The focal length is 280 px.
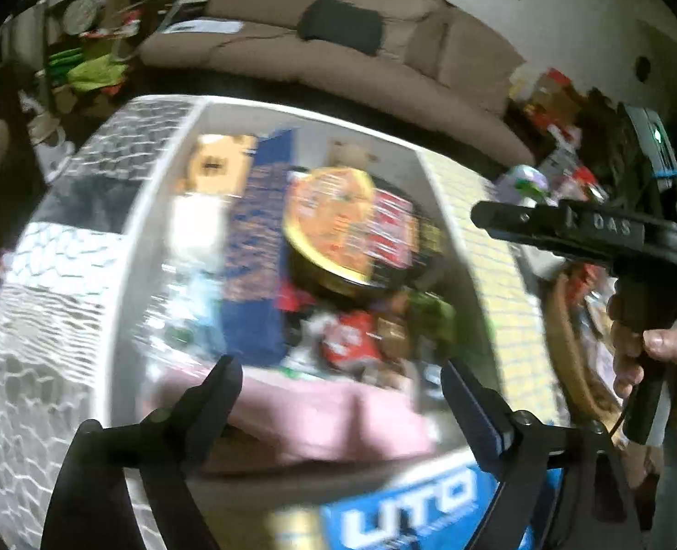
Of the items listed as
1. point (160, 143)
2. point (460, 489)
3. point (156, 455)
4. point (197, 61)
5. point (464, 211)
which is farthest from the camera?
point (197, 61)

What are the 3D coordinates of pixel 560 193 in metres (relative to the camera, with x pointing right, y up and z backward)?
(0.579, 0.215, -0.547)

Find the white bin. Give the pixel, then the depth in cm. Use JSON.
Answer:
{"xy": [142, 232], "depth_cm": 17.8}

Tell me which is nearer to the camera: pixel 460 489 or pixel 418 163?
pixel 460 489

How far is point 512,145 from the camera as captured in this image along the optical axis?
44.62 inches

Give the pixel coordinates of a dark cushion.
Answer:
(339, 25)

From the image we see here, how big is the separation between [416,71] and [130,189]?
152.2cm

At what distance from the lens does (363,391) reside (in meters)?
0.206

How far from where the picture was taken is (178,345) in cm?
17.9

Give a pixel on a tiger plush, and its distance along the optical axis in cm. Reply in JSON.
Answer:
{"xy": [215, 168], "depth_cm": 28.6}

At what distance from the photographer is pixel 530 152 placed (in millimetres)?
1217

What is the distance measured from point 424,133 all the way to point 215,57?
2.927 ft

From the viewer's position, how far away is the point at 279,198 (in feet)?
0.847

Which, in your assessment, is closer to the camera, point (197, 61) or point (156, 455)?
point (156, 455)

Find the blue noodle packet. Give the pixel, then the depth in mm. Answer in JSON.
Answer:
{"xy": [252, 269], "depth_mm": 219}

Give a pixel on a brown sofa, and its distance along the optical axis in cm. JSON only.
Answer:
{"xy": [349, 62], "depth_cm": 87.6}

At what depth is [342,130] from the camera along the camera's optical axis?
13.86 inches

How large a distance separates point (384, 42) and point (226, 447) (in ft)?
5.359

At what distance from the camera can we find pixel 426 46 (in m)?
1.126

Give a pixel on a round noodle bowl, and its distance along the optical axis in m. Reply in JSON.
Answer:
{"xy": [344, 232], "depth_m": 0.266}

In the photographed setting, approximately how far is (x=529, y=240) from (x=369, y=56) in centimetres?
133.8

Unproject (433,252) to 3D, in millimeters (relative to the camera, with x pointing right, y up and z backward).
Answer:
(97, 23, -279)

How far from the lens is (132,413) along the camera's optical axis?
0.475 feet
